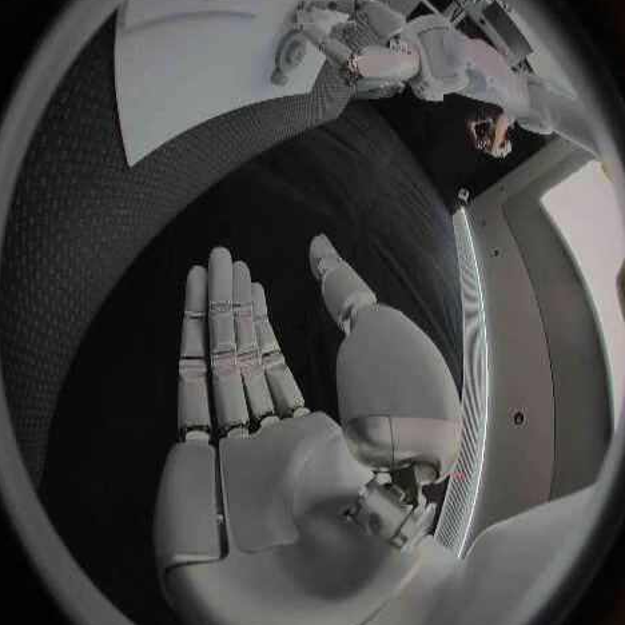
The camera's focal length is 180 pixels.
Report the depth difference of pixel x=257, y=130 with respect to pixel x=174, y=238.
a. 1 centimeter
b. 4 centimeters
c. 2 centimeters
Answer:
b
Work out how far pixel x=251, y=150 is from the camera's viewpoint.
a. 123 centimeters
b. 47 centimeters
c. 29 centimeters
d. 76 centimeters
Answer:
c
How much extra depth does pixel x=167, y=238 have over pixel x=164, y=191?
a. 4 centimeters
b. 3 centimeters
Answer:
a
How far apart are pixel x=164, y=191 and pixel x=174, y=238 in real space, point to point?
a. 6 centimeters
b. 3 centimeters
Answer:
a
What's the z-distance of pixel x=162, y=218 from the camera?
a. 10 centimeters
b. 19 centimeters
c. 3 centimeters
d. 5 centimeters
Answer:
b
